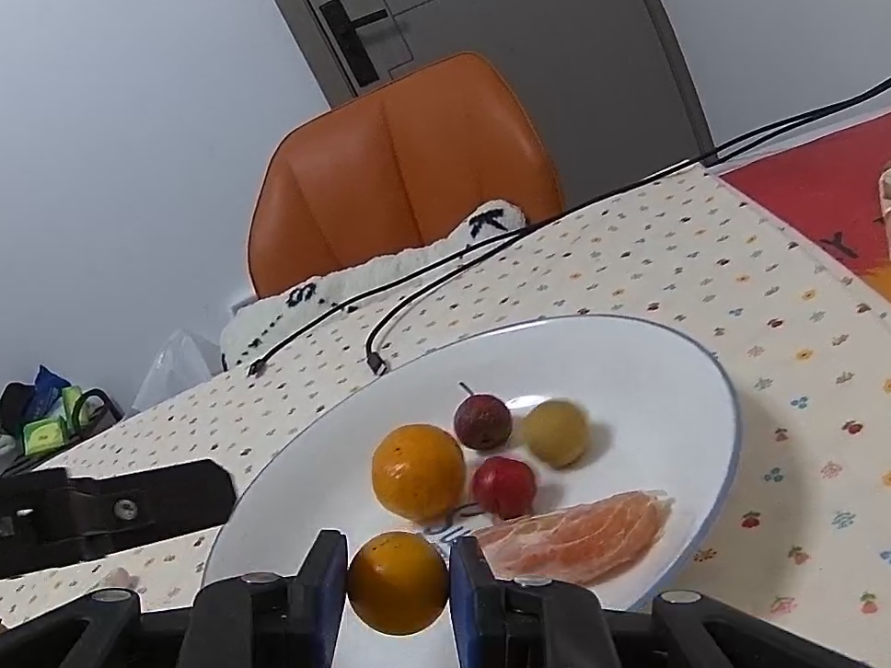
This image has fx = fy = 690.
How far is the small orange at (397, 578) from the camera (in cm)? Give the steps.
Real span: about 2.0 cm
Edges: (397, 531), (397, 636)
Apparent span = 636 - 531 = 105 px
Distance = focal length * real span / apparent span = 690 * 2.0 / 105 = 13.1 cm
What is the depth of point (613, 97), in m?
1.574
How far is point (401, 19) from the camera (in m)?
1.499
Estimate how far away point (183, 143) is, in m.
1.646
